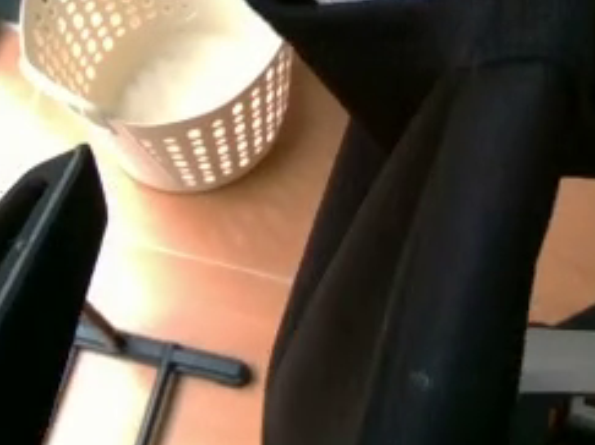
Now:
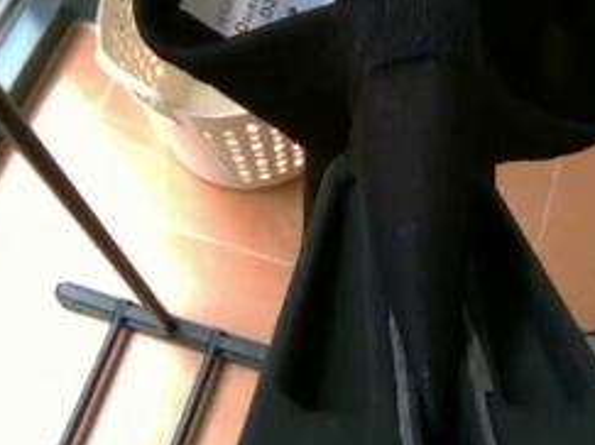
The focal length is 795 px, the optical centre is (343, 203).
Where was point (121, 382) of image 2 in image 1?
[70, 404]
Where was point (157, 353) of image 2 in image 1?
[111, 371]
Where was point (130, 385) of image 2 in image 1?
[81, 406]
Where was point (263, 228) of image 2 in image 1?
[211, 233]
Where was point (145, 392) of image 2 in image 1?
[97, 411]
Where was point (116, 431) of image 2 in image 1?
out of view
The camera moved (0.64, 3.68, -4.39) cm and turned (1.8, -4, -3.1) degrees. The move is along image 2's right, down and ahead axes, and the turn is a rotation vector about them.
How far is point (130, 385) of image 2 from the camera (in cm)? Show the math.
Same point in image 1: (81, 406)
Lens distortion: small
With the camera's turn undone = (81, 406) rotated by (-1.8, 4, 3.1) degrees = (128, 415)
Parallax in y = 415 − 385 = 30 px
Pixels from centre = 415 − 203 = 212 px
Depth = (focal length × move down − pixels from centre × move ahead) ÷ parallax = (795 × 3.68 − 212 × (-4.39)) ÷ 30 = (2925.6 − (-930.68)) ÷ 30 = 3856.28 ÷ 30 = 128.5 cm
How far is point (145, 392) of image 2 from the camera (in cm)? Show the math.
Same point in image 1: (97, 411)
Lens distortion: small
With the camera's turn undone = (97, 411) rotated by (-1.8, 4, 3.1) degrees = (143, 422)
Parallax in y = 422 − 392 = 30 px
Pixels from centre = 422 − 203 = 219 px
Depth = (focal length × move down − pixels from centre × move ahead) ÷ parallax = (795 × 3.68 − 219 × (-4.39)) ÷ 30 = (2925.6 − (-961.41)) ÷ 30 = 3887.01 ÷ 30 = 129.6 cm
